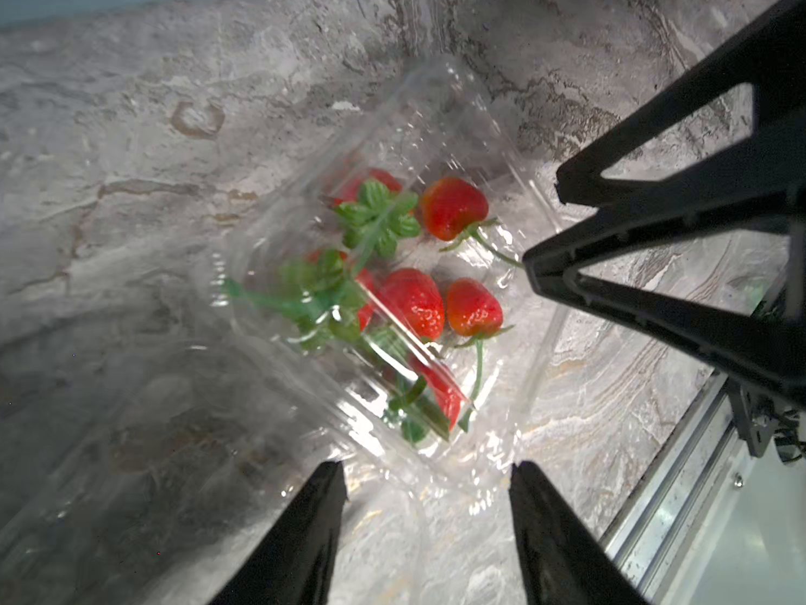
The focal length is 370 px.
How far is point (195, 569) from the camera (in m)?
0.109
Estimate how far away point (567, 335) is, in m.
0.199
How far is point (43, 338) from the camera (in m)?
0.094
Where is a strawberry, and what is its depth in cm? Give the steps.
Pixel: (411, 295)
Opposite edges: (401, 319), (435, 284)
Size in the image = sqrt((435 - 401)**2 + (319 - 284)**2) = 49 px
Real size ~ 1.7 cm
Depth = focal length * real size / size in the image = 370 * 1.7 / 49 = 12.8 cm
